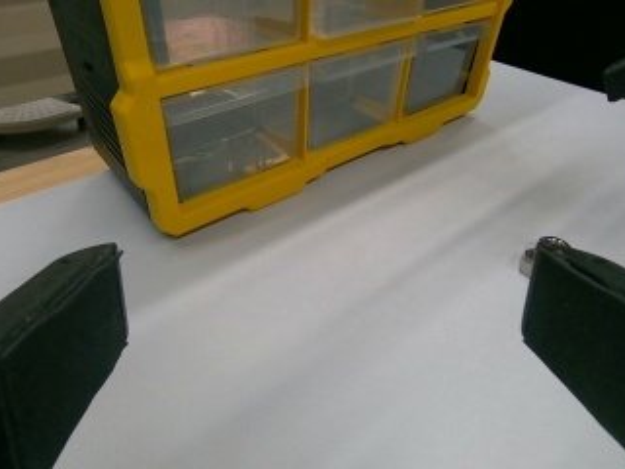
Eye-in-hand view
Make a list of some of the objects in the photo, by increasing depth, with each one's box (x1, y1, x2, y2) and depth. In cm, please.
1. yellow drawer organizer: [51, 0, 510, 234], 27.4 cm
2. small metal object: [520, 236, 570, 277], 29.6 cm

